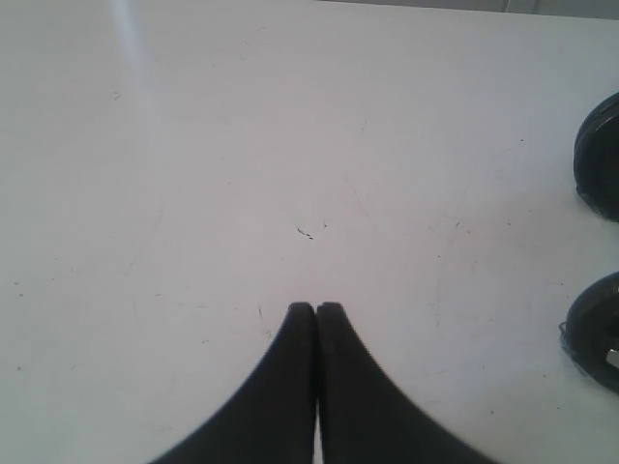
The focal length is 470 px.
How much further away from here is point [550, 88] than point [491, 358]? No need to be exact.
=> 9 inches
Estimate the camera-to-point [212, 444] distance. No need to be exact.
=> 3 inches
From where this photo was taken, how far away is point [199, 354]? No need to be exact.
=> 10 inches
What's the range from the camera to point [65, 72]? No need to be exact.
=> 19 inches
